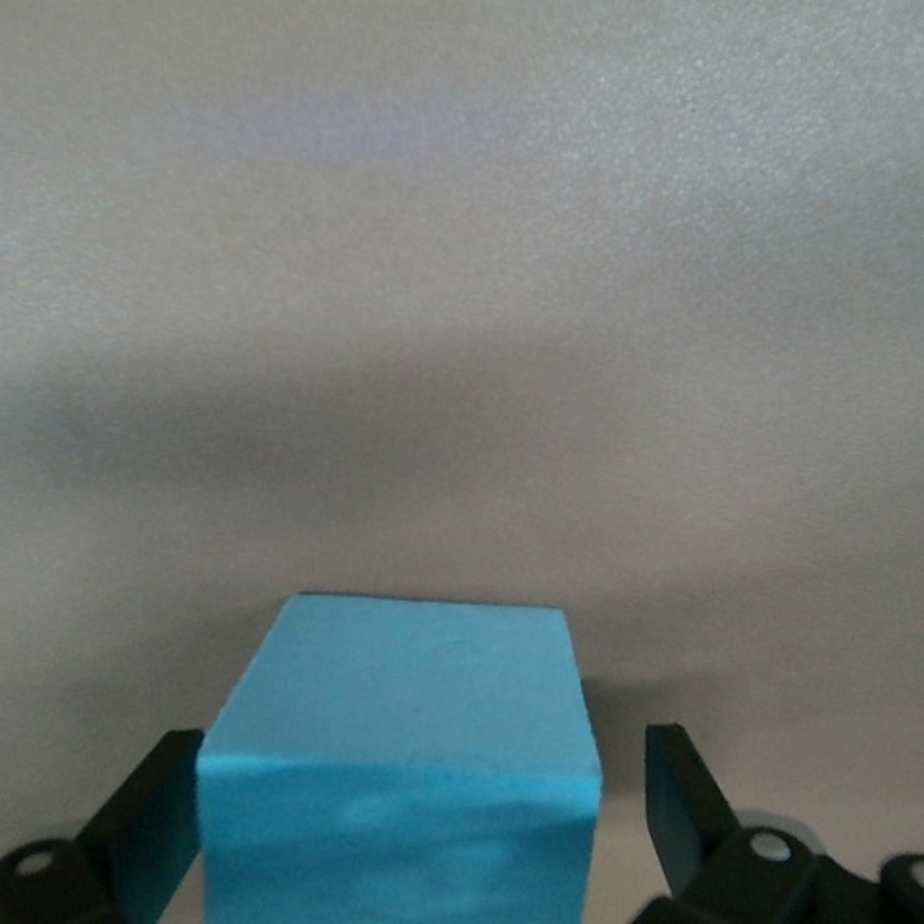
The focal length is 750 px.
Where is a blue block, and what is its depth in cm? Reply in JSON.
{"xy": [399, 759], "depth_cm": 11.1}
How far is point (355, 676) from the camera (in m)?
0.133
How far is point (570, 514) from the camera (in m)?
0.161
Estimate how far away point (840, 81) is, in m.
0.138
